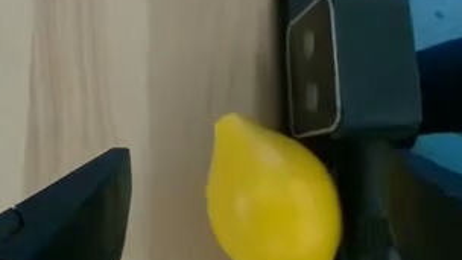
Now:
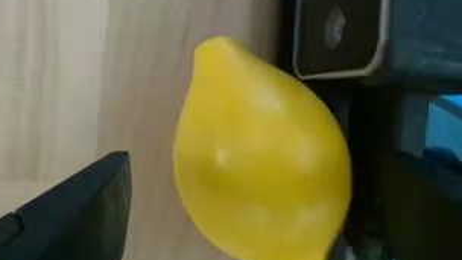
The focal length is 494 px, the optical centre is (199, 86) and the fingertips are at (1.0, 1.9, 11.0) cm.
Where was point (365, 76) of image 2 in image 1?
[331, 132]
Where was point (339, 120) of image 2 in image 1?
[328, 167]
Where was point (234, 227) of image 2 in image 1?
[257, 255]
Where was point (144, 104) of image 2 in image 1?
[182, 168]
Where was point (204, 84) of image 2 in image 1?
[223, 150]
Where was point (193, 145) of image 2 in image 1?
[220, 195]
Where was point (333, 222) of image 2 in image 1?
[331, 246]
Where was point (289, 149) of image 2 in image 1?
[290, 193]
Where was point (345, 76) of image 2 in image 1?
[320, 133]
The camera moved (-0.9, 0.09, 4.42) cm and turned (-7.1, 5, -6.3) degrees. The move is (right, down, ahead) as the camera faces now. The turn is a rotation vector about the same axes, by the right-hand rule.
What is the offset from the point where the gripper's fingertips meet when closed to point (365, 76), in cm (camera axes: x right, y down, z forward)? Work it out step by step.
In image 1: (331, 132)
Lens distortion: small
With the camera's turn undone = (331, 132) rotated by (7.1, -5, 6.3) degrees = (283, 82)
Shift in x = 283 - 365 = -82 px
Pixels from centre = 283 - 199 = 84 px
Depth = (focal length * move right - pixels from centre * move ahead) / shift = (494 * (-0.9) - 84 * 4.42) / (-82) = (-444.6 - 371.28) / (-82) = -815.88 / (-82) = 9.9 cm
Right of the camera = (x - centre x) * depth / focal length = (365 - 199) * 9.9 / 494 = 3.3 cm
Down from the camera = (y - centre y) * depth / focal length = (76 - 86) * 9.9 / 494 = -0.2 cm
From the fingertips = (right, down, depth) - fingertips = (3.3, -0.2, 9.9) - (1.0, 1.9, 11.0) = (2.3, -2.1, -1.1) cm
Between the fingers? no
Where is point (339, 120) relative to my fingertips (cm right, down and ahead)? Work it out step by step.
In image 1: (328, 167)
Lens distortion: small
With the camera's turn undone = (328, 167) rotated by (7.1, -5, 6.3) degrees = (275, 115)
Shift in x = 275 - 339 = -64 px
Pixels from centre = 275 - 199 = 76 px
Depth = (focal length * move right - pixels from centre * move ahead) / shift = (494 * (-0.9) - 76 * 4.42) / (-64) = (-444.6 - 335.92) / (-64) = -780.52 / (-64) = 12.2 cm
Right of the camera = (x - centre x) * depth / focal length = (339 - 199) * 12.2 / 494 = 3.5 cm
Down from the camera = (y - centre y) * depth / focal length = (120 - 86) * 12.2 / 494 = 0.8 cm
From the fingertips = (right, down, depth) - fingertips = (3.5, 0.8, 12.2) - (1.0, 1.9, 11.0) = (2.5, -1.1, 1.2) cm
Between the fingers? no
